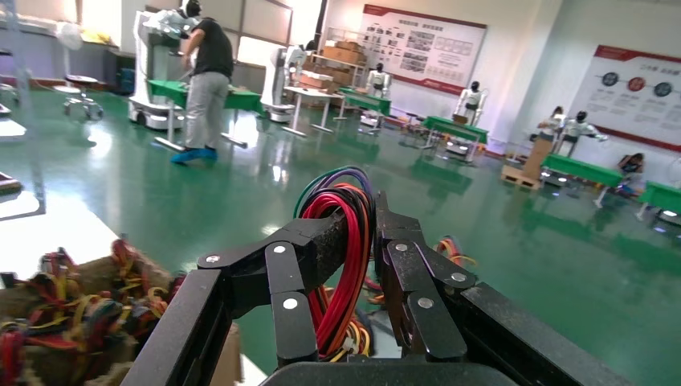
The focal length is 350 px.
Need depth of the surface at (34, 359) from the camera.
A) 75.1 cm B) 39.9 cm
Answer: B
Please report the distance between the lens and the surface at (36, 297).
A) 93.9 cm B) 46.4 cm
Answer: B
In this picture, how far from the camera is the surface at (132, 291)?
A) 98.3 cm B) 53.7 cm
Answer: B
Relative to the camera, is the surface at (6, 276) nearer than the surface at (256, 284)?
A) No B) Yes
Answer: A
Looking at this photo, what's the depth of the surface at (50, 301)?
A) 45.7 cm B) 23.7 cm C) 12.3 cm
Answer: A
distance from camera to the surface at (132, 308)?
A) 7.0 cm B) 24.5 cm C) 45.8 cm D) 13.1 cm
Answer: C
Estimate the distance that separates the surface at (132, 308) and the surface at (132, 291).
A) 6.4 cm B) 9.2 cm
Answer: B
